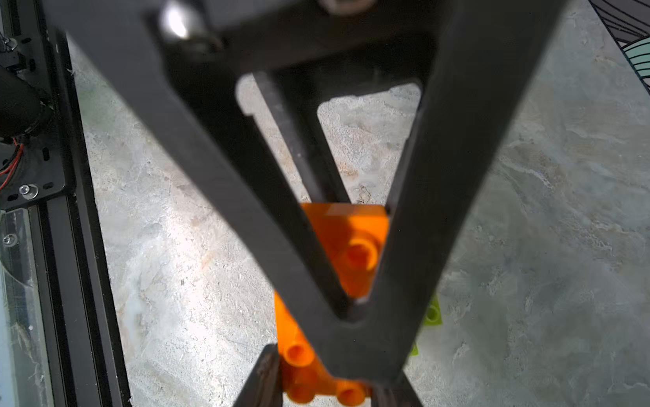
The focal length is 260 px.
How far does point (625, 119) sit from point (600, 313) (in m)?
0.235

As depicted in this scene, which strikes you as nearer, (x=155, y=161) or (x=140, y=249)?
(x=140, y=249)

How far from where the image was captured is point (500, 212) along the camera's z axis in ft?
1.016

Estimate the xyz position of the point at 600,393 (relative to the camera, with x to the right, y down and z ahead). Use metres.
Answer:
(0.288, 0.186, 0.276)

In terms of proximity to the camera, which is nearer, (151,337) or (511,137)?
(151,337)

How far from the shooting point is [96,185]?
0.291 meters

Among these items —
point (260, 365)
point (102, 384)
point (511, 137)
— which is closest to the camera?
point (260, 365)

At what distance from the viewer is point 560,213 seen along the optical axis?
1.029ft

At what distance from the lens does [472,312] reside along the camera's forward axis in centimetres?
28.5

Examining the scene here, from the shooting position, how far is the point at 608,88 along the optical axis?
1.156 ft

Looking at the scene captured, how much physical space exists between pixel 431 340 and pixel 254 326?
18.5 cm

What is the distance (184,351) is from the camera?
0.261 m

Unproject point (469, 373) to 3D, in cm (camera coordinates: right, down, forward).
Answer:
(14.9, 16.4, 27.3)

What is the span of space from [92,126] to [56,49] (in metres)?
0.110

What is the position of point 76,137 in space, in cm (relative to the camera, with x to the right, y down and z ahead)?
(-28.5, -7.0, 30.1)

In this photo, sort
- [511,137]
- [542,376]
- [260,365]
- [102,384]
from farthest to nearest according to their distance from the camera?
[511,137] > [542,376] > [102,384] > [260,365]

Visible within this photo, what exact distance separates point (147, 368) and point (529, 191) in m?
0.455

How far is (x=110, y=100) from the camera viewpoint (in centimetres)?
31.4

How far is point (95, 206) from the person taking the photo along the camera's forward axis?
28.8cm

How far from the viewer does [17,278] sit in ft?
0.860

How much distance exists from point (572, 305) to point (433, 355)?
16.6 centimetres

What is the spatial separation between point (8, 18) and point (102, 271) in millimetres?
318
